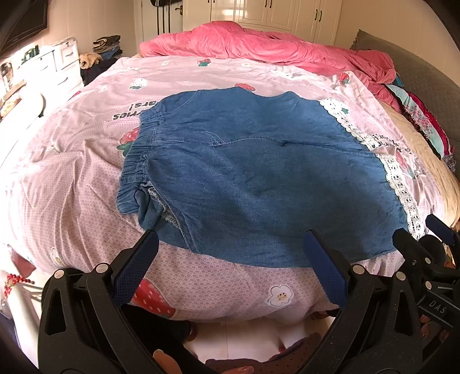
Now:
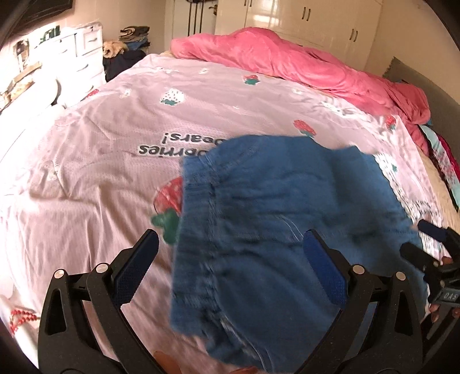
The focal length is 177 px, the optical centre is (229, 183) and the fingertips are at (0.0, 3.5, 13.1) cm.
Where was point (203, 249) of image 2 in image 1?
[144, 150]
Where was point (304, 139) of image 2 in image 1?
[233, 89]
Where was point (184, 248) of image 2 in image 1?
[133, 151]
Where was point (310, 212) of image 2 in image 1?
[234, 129]
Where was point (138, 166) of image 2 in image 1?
[112, 127]
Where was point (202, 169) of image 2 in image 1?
[152, 114]
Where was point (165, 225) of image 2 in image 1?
[125, 148]
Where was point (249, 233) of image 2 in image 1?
[178, 138]
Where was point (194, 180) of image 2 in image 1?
[146, 121]
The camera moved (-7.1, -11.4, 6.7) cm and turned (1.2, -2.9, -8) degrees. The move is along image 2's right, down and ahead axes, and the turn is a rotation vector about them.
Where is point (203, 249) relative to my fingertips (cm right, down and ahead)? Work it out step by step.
Same point in image 1: (144, 150)
Lens distortion: too large to triangulate
Depth by eye ≈ 15.1 cm
Right of the camera ≈ -2.4 cm
Down from the camera ≈ 6.0 cm
Offset = (right, down, depth) − fingertips = (-2.4, 6.0, 15.1) − (0.0, 3.5, 13.1) = (-2.4, 2.5, 2.0) cm
Would the fingertips close on that exact spot? no
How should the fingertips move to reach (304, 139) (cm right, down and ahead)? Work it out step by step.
Same point in image 1: (233, 89)
Lens distortion: too large to triangulate
Depth by eye ≈ 27.1 cm
Right of the camera ≈ 12.4 cm
Down from the camera ≈ -7.3 cm
Offset = (right, down, depth) − fingertips = (12.4, -7.3, 27.1) − (0.0, 3.5, 13.1) = (12.4, -10.8, 14.0) cm
Would the fingertips close on that exact spot? no
